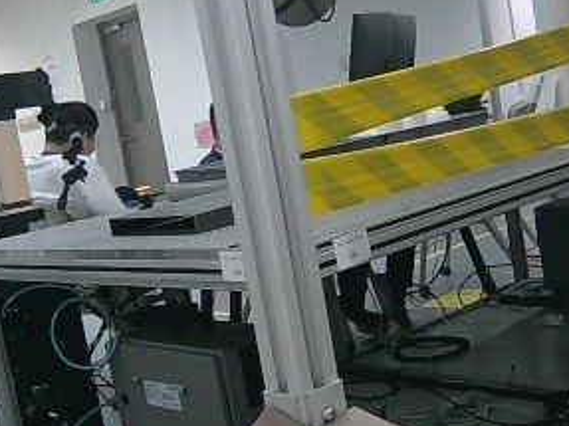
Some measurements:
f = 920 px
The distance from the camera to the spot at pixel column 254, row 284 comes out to 0.49 meters.
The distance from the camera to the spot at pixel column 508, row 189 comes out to 1.76 meters.
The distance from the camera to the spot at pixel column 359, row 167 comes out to 1.51 meters.
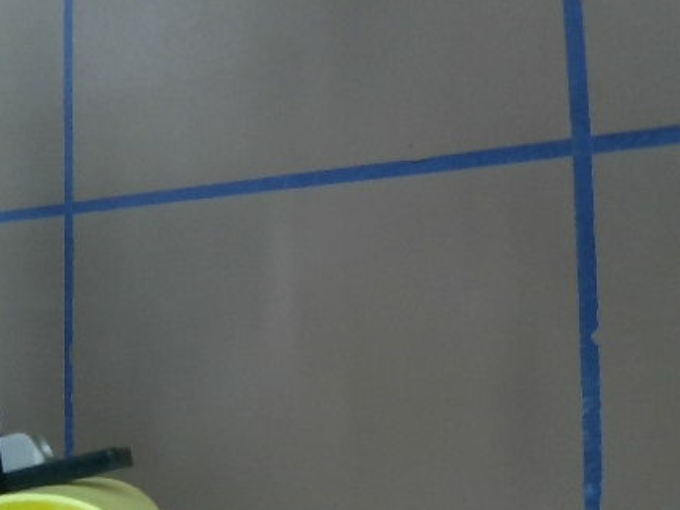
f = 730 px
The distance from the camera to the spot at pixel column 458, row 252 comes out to 0.43 meters.
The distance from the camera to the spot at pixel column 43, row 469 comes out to 0.24 meters.
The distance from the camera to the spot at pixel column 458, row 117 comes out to 0.43 meters.
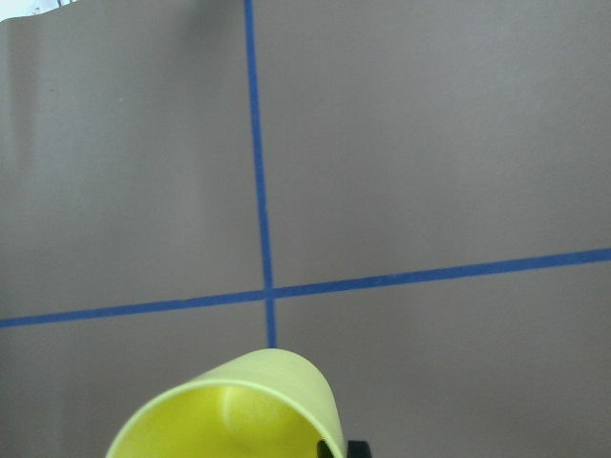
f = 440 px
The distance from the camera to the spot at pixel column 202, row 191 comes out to 0.48 meters.
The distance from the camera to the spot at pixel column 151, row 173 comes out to 0.50 meters.
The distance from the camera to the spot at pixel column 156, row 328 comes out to 0.47 meters.
